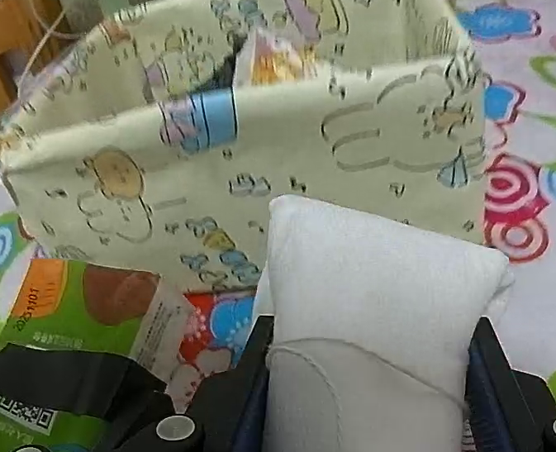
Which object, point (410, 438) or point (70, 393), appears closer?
point (410, 438)

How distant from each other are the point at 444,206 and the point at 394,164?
1.16 inches

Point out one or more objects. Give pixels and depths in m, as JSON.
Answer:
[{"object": "small white fabric pillow", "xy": [377, 340], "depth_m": 0.106}, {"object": "tissue pack", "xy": [80, 340], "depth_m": 0.130}, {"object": "open pale-yellow cartoon-print fabric bin", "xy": [245, 134], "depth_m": 0.168}]

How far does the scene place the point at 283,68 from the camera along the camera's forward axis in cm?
20.2

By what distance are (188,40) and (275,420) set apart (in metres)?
0.252

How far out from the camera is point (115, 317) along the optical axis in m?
0.132

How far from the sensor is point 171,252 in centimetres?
20.8

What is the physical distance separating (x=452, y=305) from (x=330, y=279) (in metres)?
0.028

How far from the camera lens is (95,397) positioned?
11.7 centimetres

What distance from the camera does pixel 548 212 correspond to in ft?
0.707

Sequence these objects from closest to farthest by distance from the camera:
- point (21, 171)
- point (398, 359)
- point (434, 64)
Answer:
point (398, 359) → point (434, 64) → point (21, 171)

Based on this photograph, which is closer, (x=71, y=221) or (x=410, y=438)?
(x=410, y=438)

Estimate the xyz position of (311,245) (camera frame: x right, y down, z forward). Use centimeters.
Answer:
(0.8, 0.5, 12.1)

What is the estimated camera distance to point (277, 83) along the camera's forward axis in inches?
6.22

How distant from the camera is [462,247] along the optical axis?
116 millimetres

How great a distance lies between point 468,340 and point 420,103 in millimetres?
82

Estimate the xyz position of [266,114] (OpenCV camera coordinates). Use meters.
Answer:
(-0.004, -0.035, 0.161)

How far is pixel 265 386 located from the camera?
0.335 ft
